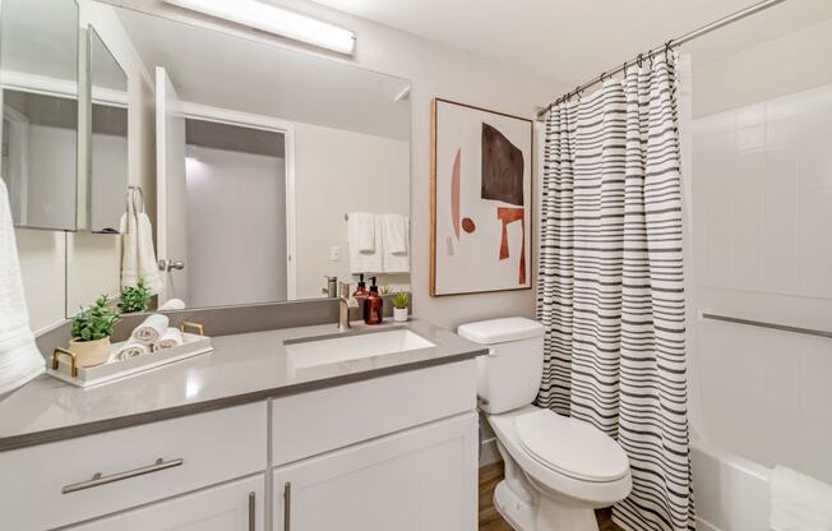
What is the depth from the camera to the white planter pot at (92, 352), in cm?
85.4
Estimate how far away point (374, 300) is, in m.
1.46
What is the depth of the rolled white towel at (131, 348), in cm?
92.9
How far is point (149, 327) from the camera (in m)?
0.98
